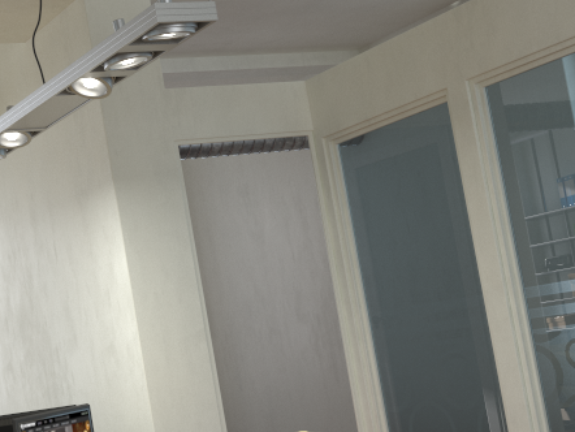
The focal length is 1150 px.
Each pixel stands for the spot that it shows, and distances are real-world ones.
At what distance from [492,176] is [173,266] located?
7.07ft

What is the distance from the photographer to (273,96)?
9103 millimetres

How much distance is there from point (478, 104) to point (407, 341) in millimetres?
1794

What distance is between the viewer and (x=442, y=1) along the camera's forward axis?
12.0 meters

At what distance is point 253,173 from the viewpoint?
15.0 metres

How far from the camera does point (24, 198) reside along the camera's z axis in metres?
9.44

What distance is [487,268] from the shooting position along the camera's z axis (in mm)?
7984

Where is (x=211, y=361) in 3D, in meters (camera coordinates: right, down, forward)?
(-0.53, 1.04, 8.38)

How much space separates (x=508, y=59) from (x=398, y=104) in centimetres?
97

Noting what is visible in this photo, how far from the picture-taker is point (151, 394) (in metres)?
8.03

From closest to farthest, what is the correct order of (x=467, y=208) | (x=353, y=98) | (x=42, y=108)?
1. (x=42, y=108)
2. (x=467, y=208)
3. (x=353, y=98)

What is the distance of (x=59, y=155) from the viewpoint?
8837mm

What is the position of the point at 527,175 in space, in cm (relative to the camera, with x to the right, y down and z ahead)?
(142, -24, 778)

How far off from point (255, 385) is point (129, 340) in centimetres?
727

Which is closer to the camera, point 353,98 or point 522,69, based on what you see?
point 522,69

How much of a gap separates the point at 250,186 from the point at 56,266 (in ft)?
20.3

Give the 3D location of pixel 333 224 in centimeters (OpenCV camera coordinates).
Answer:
(33, 7, 915)

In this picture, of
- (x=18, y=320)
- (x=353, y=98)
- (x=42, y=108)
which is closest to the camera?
(x=42, y=108)

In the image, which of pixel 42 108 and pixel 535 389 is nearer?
pixel 42 108

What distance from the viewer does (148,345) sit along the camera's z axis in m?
8.10

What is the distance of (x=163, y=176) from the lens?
8.42 meters

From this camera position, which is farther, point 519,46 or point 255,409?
point 255,409

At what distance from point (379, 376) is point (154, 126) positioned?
251cm
